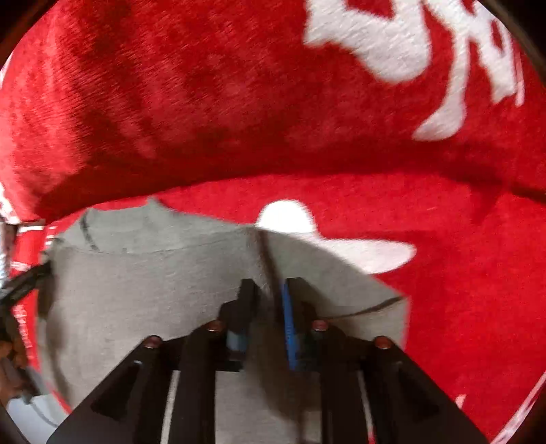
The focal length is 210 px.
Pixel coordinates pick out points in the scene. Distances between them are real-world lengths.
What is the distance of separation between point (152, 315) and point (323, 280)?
0.133m

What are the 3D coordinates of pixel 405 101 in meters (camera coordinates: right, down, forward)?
(0.066, -0.063, 0.071)

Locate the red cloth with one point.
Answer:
(204, 85)

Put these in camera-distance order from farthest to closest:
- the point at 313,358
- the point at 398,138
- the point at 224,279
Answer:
1. the point at 224,279
2. the point at 398,138
3. the point at 313,358

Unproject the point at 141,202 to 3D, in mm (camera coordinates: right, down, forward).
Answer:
(-125, -29, 179)

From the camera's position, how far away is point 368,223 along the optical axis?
0.154 metres

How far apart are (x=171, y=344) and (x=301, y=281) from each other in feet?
0.308

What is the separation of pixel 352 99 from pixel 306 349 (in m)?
0.110

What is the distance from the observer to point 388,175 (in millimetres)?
146

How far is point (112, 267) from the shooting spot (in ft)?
0.548

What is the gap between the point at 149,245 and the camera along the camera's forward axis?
0.551ft

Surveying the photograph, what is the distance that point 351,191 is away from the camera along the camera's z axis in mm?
154

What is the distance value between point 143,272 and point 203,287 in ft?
0.200

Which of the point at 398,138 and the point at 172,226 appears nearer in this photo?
the point at 398,138

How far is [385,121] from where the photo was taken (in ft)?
0.291

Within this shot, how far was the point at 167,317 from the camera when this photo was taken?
0.138 m

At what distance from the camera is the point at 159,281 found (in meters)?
0.151

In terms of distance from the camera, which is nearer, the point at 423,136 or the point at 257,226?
the point at 423,136
